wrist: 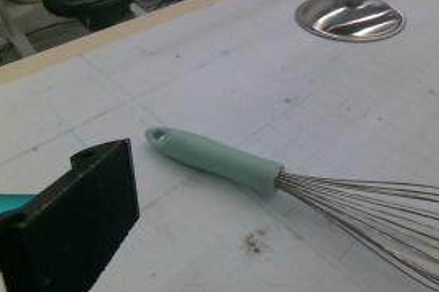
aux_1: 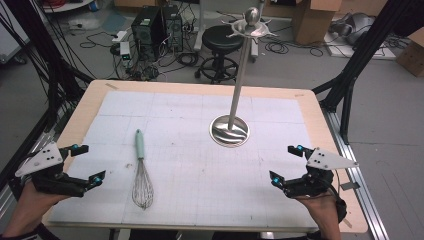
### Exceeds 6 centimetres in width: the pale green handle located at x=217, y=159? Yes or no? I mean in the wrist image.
no

